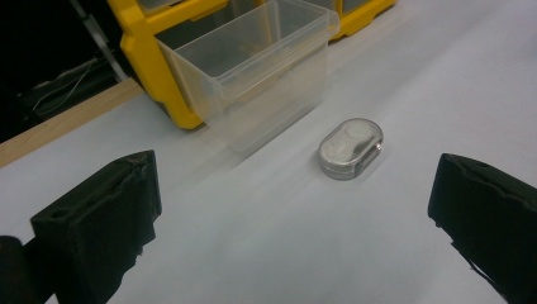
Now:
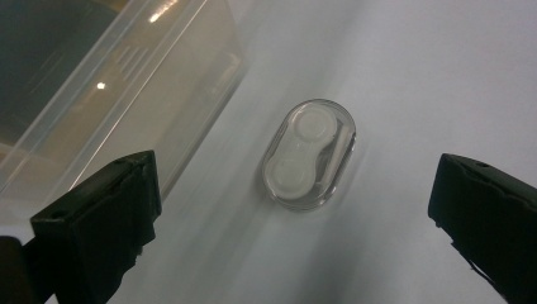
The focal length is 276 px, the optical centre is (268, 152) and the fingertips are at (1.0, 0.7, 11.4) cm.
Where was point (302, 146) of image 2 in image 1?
[347, 139]
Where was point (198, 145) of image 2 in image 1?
[280, 133]
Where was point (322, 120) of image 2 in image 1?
[363, 129]
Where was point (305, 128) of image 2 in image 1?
[352, 131]
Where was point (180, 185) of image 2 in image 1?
[262, 151]
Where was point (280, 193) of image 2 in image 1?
[328, 159]
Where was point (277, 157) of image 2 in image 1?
[331, 141]
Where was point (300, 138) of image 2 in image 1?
[347, 135]
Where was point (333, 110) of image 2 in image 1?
[372, 127]
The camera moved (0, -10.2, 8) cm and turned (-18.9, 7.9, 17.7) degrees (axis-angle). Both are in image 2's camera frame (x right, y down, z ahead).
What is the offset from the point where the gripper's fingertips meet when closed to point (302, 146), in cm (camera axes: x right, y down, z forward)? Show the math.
Same point in image 1: (347, 139)
Lens distortion: small
With the camera's turn undone = (347, 139) rotated by (18.9, -7.9, -17.7) degrees = (290, 26)
Parallax in y = 26 - 146 = -120 px
Pixels from centre = 26 - 152 = -126 px
Depth = (focal length × move down - pixels from centre × move ahead) / parallax = (276 × (-10.2) - (-126) × 8) / (-120) = (-2815.2 - (-1008)) / (-120) = -1807.2 / (-120) = 15.1 cm
Right of the camera = (x - centre x) × depth / focal length = (302 - 268) × 15.1 / 276 = 1.9 cm
Down from the camera = (y - centre y) × depth / focal length = (146 - 152) × 15.1 / 276 = -0.3 cm
Offset = (right, down, depth) - fingertips = (1.9, -0.3, 15.1) - (1.0, 0.7, 11.4) = (0.9, -1.0, 3.7) cm
Is that point where the fingertips would close? no
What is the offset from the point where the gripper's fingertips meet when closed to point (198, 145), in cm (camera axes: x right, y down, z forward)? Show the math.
Same point in image 1: (280, 133)
Lens distortion: small
With the camera's turn undone = (280, 133) rotated by (18.9, -7.9, -17.7) degrees = (220, 40)
Parallax in y = 40 - 145 = -105 px
Pixels from centre = 40 - 152 = -112 px
Depth = (focal length × move down - pixels from centre × move ahead) / parallax = (276 × (-10.2) - (-112) × 8) / (-105) = (-2815.2 - (-896)) / (-105) = -1919.2 / (-105) = 18.3 cm
Right of the camera = (x - centre x) × depth / focal length = (198 - 268) × 18.3 / 276 = -4.6 cm
Down from the camera = (y - centre y) × depth / focal length = (145 - 152) × 18.3 / 276 = -0.5 cm
Offset = (right, down, depth) - fingertips = (-4.6, -0.5, 18.3) - (1.0, 0.7, 11.4) = (-5.6, -1.2, 6.9) cm
Is that point where the fingertips would close? no
